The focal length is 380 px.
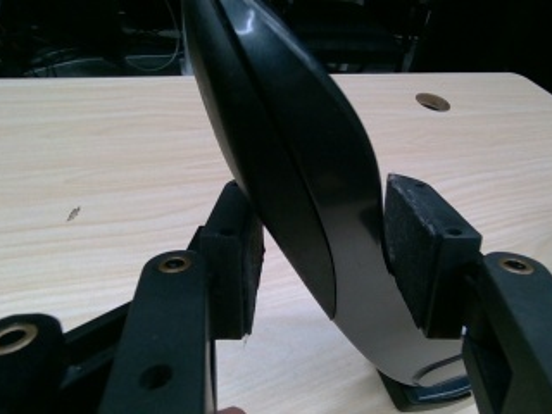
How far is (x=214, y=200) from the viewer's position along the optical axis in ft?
1.070

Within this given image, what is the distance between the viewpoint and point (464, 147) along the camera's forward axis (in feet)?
1.436

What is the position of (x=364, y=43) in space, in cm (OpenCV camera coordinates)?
(29.2, -53.5, 120.7)

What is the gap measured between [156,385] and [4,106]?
43.8cm

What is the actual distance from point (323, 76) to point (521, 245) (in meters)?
0.347

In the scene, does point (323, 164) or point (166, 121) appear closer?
point (323, 164)

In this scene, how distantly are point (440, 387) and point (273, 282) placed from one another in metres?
0.128

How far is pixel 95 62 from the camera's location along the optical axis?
1.693 m

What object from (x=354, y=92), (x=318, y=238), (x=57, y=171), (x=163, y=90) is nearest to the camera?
(x=318, y=238)

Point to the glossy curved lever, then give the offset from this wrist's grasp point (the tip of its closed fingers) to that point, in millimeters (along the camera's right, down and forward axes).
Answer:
[297,173], offset (-13, -9, -36)

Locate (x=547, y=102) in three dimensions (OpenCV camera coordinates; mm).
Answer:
(432, -166, 564)

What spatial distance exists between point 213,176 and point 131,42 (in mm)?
1854

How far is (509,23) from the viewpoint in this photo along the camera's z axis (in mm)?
1253

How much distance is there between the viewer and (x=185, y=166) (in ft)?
1.166

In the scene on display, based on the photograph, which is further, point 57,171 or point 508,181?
point 508,181

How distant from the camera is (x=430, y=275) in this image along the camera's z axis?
0.255 feet

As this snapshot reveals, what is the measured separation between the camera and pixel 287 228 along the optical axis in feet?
0.276

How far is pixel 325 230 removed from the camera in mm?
83
